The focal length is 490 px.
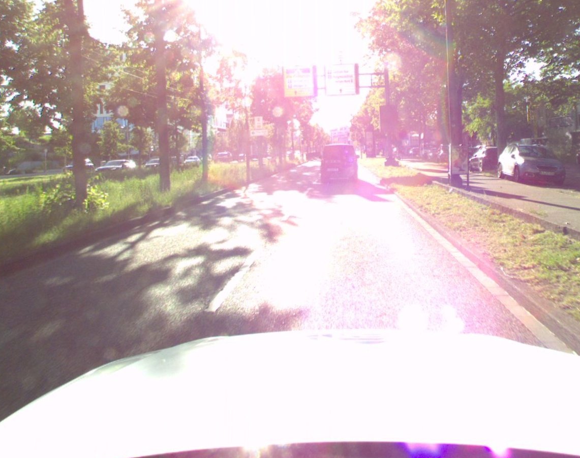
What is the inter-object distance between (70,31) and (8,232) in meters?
4.28

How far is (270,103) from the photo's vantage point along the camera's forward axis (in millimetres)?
38173

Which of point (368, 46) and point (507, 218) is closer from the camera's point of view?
point (507, 218)

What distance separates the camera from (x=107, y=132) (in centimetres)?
6150

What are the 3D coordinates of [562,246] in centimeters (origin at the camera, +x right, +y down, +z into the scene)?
(359, 23, 627)

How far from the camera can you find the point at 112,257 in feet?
25.8

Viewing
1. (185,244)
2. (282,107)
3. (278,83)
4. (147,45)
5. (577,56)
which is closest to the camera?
(185,244)

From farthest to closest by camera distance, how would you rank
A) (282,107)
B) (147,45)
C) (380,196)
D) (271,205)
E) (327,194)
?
(282,107), (147,45), (327,194), (380,196), (271,205)

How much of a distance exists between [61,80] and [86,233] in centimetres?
2419

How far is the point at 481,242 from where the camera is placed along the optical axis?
7077 mm

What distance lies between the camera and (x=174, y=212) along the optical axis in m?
13.0

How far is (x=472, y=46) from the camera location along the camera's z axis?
19.7 m

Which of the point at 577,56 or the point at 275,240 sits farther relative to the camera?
the point at 577,56

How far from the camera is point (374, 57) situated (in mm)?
43383

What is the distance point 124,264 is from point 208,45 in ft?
49.1

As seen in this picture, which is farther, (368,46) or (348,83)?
(368,46)

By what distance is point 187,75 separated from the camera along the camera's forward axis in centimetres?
1958

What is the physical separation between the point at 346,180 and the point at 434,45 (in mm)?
8145

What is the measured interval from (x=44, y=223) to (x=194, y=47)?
38.9 feet

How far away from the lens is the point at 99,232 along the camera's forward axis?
9.50 metres

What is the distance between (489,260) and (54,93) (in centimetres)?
3313

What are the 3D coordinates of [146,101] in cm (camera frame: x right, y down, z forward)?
(-1183, -1065, 4141)

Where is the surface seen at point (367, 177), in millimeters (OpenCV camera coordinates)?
(4431, -2849, 27180)
